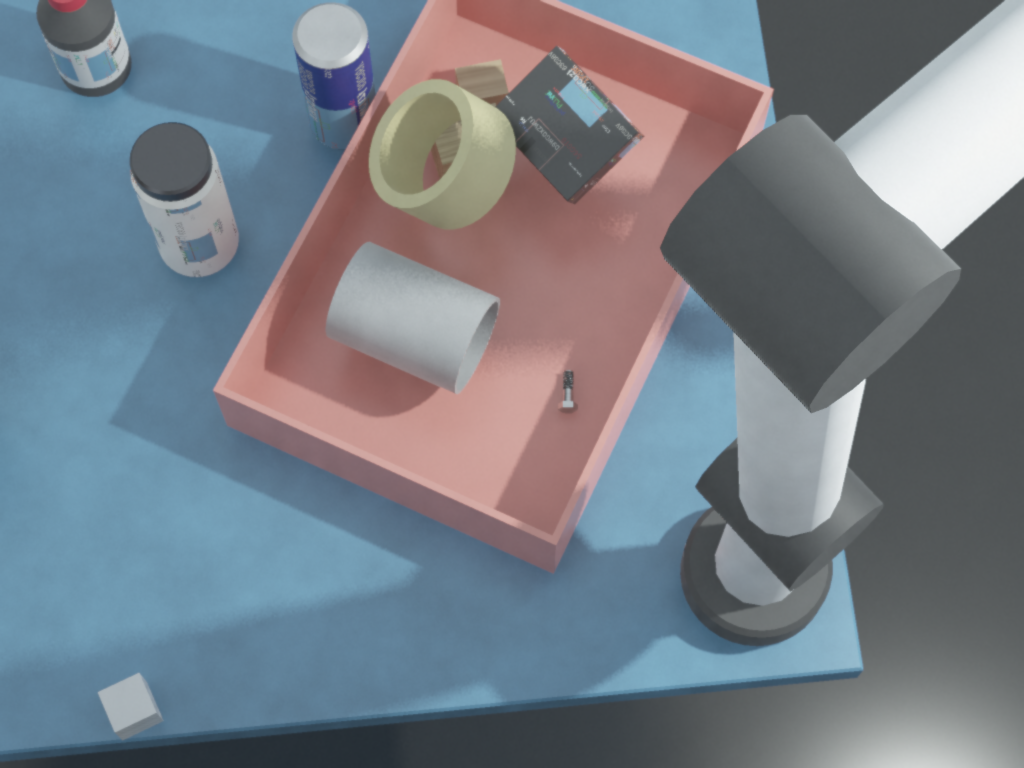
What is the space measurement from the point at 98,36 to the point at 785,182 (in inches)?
33.51

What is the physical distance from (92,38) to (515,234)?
34.2 cm

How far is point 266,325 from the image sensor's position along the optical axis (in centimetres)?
143.0

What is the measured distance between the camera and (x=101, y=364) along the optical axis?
1.48 m

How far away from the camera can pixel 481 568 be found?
1426 millimetres

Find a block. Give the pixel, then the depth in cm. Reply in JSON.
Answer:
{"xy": [483, 81], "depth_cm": 153.1}

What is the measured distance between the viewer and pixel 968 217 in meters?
0.80

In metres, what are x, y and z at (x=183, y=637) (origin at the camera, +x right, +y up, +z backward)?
(-0.229, -0.177, -1.408)

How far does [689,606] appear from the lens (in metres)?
1.41

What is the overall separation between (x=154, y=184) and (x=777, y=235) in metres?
0.71

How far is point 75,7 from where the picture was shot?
4.775 ft

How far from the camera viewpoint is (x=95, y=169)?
1531 mm

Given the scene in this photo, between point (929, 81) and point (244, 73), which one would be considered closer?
point (929, 81)

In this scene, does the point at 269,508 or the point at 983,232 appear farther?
the point at 983,232

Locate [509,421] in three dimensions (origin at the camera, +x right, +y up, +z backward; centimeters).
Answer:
(-0.2, -2.7, -146.0)

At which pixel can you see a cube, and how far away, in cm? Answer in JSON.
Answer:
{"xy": [130, 706], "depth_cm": 136.1}

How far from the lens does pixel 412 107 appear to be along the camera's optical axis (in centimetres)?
144.7

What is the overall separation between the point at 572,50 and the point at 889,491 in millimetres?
794

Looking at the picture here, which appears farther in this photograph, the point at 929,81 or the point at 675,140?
the point at 675,140
